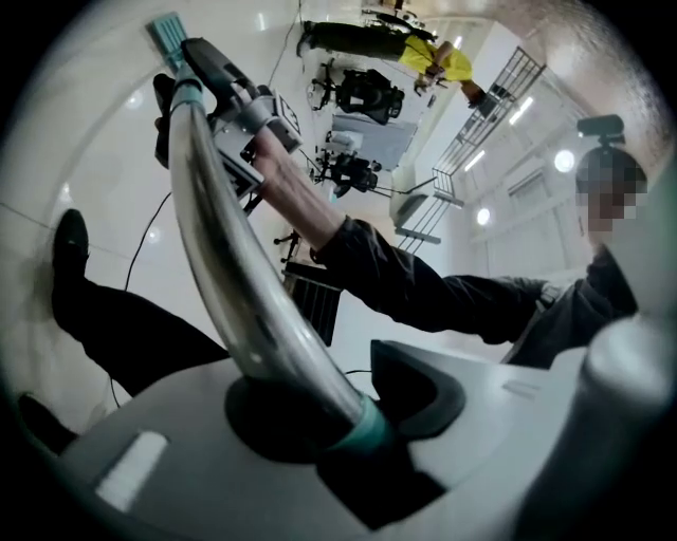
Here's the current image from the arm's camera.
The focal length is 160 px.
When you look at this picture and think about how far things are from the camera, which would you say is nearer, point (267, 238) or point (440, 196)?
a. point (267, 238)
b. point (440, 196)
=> a
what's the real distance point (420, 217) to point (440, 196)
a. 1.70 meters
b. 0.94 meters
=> b
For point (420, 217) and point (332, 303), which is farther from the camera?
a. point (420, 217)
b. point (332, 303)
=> a
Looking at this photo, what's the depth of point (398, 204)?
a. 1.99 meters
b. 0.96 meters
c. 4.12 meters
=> c
